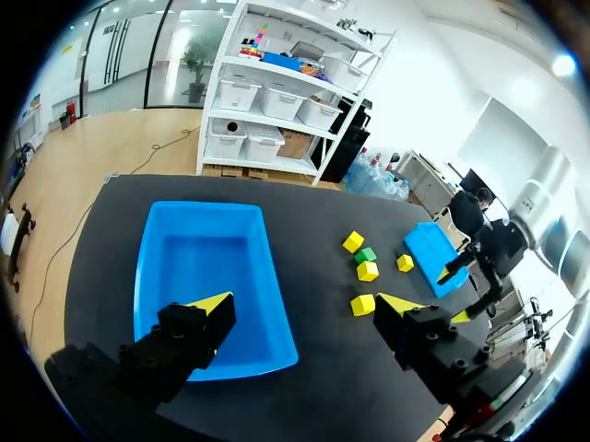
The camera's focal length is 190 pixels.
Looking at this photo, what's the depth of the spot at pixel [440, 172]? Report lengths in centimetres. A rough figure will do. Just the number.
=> 216
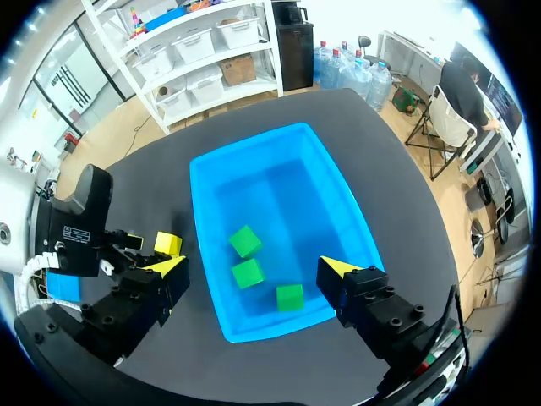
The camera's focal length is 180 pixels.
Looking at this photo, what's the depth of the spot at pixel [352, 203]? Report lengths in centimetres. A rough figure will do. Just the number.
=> 17
